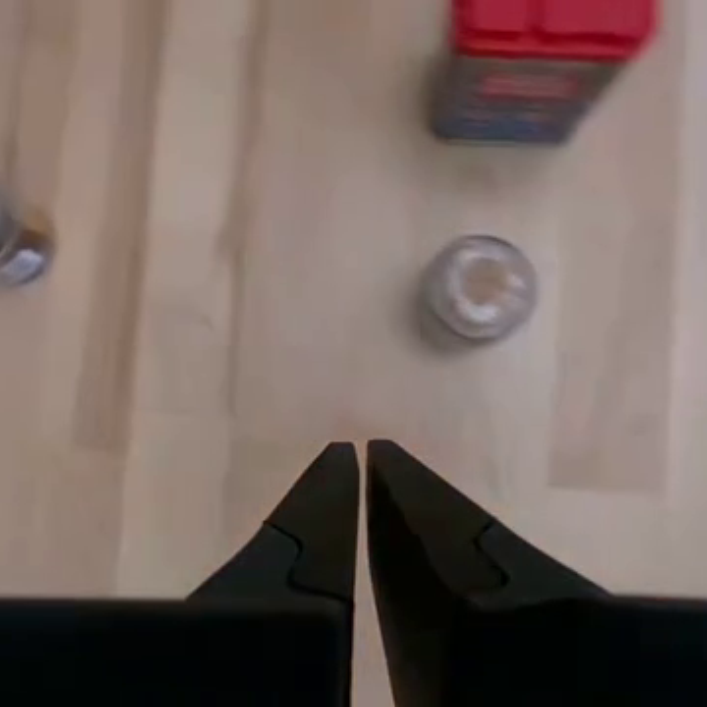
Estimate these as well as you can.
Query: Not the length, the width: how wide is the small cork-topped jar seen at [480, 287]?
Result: Close to 1.5 inches.
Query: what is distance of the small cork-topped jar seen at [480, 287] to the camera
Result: Its depth is about 8.7 inches.
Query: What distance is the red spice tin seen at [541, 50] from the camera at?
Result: Around 8.1 inches.
